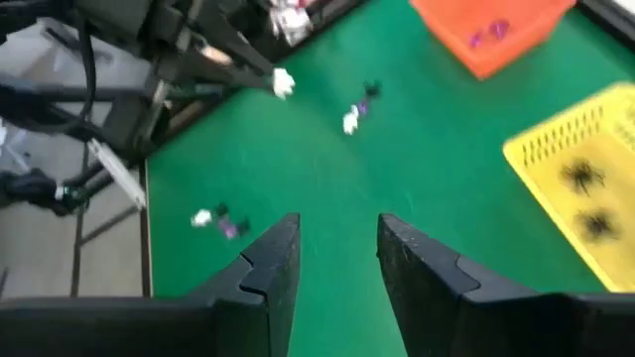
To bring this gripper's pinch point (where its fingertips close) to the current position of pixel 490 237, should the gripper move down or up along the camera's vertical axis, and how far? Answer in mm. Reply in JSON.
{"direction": "down", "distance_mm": 45}

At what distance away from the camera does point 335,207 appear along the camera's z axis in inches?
17.03

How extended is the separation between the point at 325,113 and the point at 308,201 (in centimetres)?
14.0

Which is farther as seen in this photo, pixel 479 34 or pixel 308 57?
pixel 308 57

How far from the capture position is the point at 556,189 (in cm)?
31.8

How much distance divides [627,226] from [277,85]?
330 millimetres

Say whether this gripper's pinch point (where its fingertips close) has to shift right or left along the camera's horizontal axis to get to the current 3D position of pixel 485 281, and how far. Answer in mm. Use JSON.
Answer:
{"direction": "right", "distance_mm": 23}

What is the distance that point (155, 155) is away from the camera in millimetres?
681

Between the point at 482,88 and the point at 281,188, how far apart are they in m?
0.301

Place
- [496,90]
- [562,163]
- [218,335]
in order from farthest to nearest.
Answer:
1. [496,90]
2. [562,163]
3. [218,335]

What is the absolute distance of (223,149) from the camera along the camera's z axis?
58.0 centimetres

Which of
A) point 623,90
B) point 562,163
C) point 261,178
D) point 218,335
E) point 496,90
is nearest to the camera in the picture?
point 218,335

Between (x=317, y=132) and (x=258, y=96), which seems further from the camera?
(x=258, y=96)

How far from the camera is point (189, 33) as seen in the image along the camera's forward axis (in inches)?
9.38

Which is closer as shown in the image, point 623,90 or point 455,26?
point 623,90

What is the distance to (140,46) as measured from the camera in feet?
0.728

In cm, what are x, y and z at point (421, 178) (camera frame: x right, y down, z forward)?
(12.8, 0.2, 39.1)

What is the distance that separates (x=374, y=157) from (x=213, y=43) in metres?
0.252

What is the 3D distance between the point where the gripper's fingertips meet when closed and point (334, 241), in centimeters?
31.4

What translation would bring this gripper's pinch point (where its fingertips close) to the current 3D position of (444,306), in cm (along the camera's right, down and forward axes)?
(1.5, 0.7, -4.6)

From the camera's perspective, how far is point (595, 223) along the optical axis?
29.4 centimetres

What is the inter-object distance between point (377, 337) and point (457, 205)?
17.1 centimetres

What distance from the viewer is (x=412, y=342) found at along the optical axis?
0.080 meters

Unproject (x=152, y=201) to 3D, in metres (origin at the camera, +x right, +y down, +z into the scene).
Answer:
(-0.320, 0.049, 0.628)

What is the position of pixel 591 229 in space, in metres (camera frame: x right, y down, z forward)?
(0.254, 0.049, 0.294)

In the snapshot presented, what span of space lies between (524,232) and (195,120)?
58.3 centimetres

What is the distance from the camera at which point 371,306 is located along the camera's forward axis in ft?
1.206
